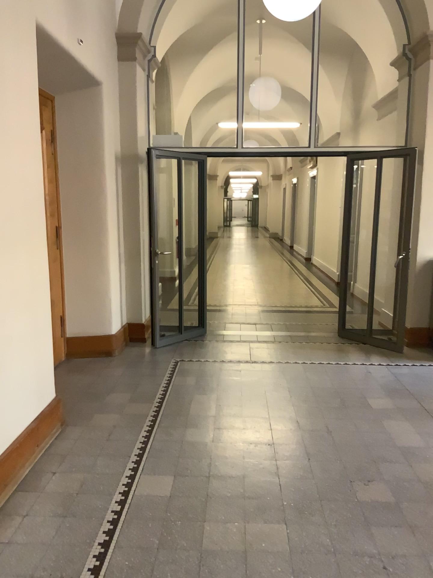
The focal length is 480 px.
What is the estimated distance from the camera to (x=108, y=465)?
2848mm

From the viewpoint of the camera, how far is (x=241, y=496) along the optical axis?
257 cm

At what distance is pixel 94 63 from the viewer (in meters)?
4.33

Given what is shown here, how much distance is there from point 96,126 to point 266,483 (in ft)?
11.6

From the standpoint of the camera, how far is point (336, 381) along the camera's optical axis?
4211 millimetres

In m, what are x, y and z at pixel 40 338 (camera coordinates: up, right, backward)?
(-0.35, -1.08, -2.96)

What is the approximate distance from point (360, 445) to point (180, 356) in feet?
7.14

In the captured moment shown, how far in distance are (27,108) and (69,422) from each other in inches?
82.4

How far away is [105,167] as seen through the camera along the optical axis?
4797 mm

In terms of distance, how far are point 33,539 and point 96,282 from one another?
292cm

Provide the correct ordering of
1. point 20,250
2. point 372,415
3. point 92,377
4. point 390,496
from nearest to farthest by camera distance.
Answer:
point 390,496 < point 20,250 < point 372,415 < point 92,377

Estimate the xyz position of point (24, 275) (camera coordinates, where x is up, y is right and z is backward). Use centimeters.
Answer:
(4, -112, -283)

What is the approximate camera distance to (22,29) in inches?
106

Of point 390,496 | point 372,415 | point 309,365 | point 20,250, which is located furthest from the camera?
point 309,365

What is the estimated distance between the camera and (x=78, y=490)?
2598 millimetres

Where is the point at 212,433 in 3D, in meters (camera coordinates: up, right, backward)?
(-1.02, -0.02, -3.26)

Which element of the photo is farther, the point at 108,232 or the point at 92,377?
the point at 108,232

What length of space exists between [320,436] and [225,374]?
1.30m

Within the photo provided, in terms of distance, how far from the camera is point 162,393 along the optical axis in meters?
3.94

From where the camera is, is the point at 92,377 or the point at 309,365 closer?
the point at 92,377

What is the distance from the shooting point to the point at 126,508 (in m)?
2.46

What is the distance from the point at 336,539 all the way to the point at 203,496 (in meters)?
0.71

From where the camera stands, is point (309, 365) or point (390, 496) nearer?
point (390, 496)
